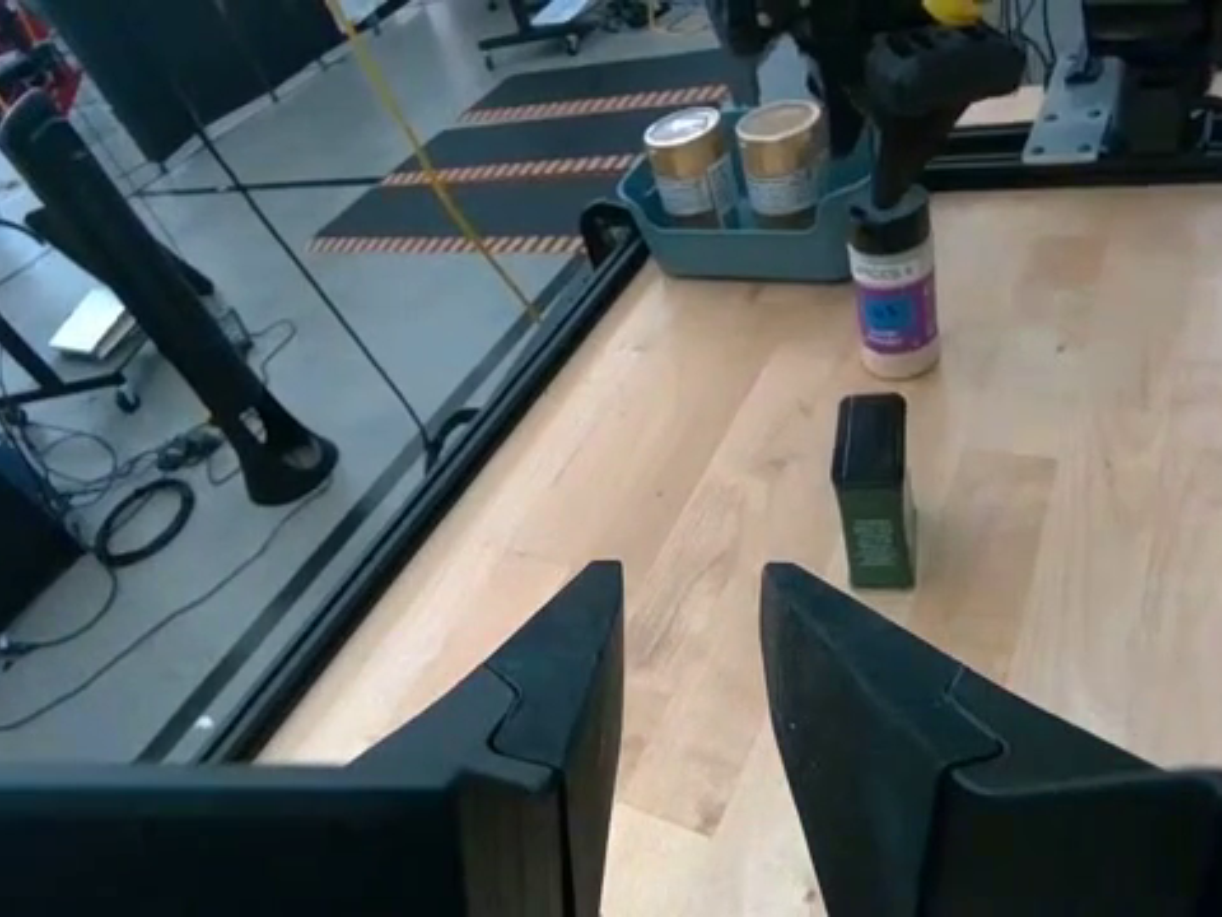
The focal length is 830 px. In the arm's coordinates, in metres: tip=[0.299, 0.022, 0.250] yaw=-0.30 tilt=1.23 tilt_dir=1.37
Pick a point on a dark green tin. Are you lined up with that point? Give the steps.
Dark green tin: pixel (874, 490)
Going straight down, the gripper lands: below the picture
Gap right in the picture ≈ 0.058 m
Gap up in the picture ≈ 0.197 m
Picture right, in the arm's axes = (cos(yaw), sin(yaw)) = (cos(-0.30), sin(-0.30)) = (0.955, -0.296)
Picture up, in the arm's axes = (-sin(yaw), cos(yaw)) = (0.296, 0.955)
Move = gap right · picture right + gap up · picture up = 0.058 · (0.955, -0.296) + 0.197 · (0.296, 0.955) = (0.114, 0.171) m
Target = tip + move = (0.299, 0.022) + (0.114, 0.171) = (0.413, 0.193) m
Length of the move = √(0.114² + 0.171²) = 0.206 m
Lined up (within 0.02 m)? 0.206 ≥ 0.02, so no
